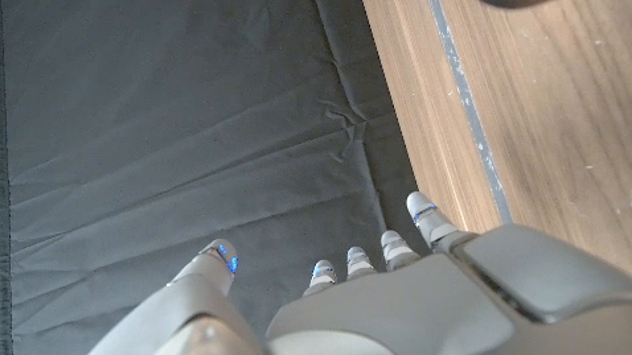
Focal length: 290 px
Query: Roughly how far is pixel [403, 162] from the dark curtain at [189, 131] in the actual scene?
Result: 0.41 meters
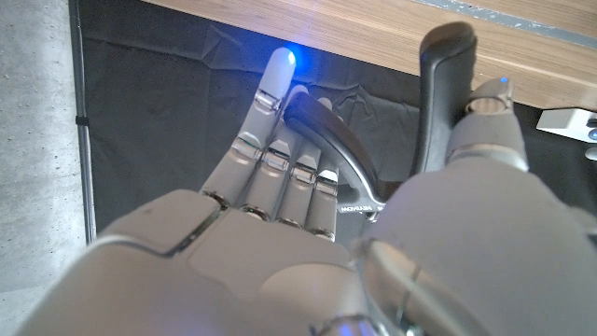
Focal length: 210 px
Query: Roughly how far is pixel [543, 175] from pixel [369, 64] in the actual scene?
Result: 0.52 meters
